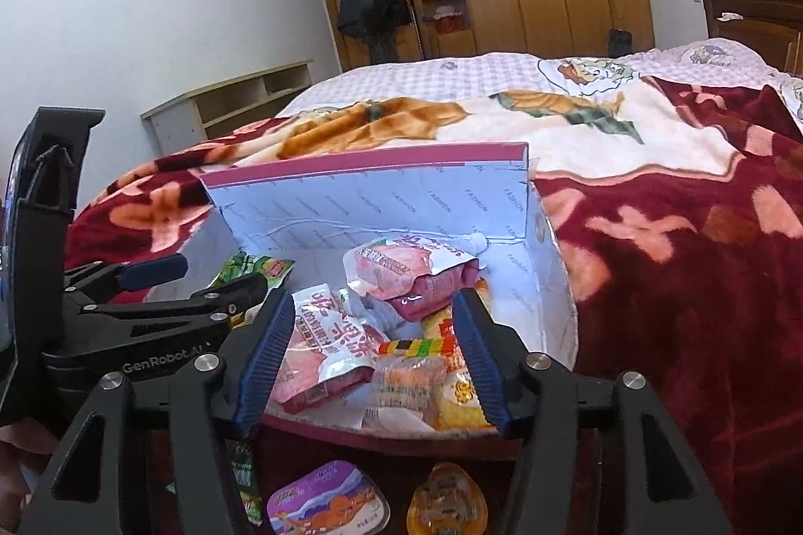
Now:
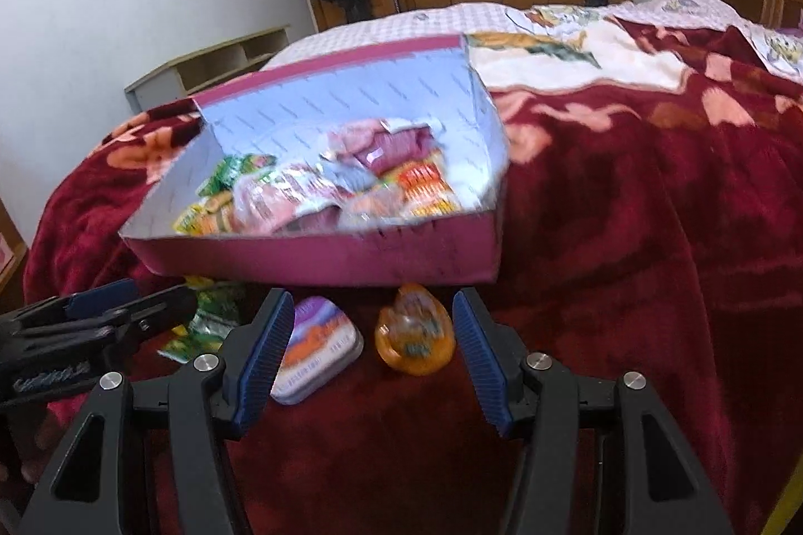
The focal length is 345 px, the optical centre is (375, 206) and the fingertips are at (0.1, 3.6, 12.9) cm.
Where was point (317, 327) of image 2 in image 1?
[342, 498]
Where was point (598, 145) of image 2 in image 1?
[661, 285]
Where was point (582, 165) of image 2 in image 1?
[644, 314]
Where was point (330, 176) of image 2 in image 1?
[357, 310]
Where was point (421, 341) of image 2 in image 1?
[454, 525]
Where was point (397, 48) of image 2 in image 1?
[443, 154]
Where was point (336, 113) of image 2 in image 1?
[365, 215]
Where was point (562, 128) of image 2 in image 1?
[620, 254]
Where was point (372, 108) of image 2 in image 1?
[408, 215]
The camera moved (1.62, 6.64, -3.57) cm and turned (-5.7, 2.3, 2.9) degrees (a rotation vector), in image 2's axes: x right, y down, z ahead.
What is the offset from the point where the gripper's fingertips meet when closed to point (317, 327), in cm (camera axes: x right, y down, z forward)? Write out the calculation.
Same point in image 1: (342, 498)
Lens distortion: too large to triangulate
Estimated depth ≈ 17.0 cm
Right of the camera ≈ -3.0 cm
Down from the camera ≈ 6.3 cm
Offset = (right, down, depth) − fingertips = (-3.0, 6.3, 17.0) − (0.1, 3.6, 12.9) = (-3.1, 2.7, 4.1) cm
Between the fingers? no
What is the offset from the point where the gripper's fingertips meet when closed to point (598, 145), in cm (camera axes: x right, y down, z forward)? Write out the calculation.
Same point in image 1: (661, 285)
Lens distortion: too large to triangulate
Estimated depth ≈ 20.0 cm
Right of the camera ≈ 15.5 cm
Down from the camera ≈ -4.2 cm
Offset = (right, down, depth) − fingertips = (15.5, -4.2, 20.0) − (0.1, 3.6, 12.9) = (15.4, -7.8, 7.1) cm
Between the fingers? no
